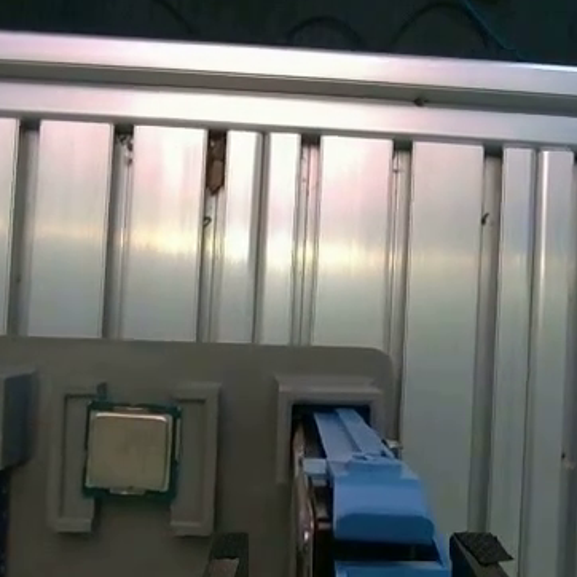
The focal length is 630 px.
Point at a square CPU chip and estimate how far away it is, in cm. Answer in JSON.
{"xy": [129, 439], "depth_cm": 24.5}
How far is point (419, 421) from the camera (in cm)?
27.0
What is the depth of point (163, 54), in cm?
26.9
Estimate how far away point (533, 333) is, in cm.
27.5
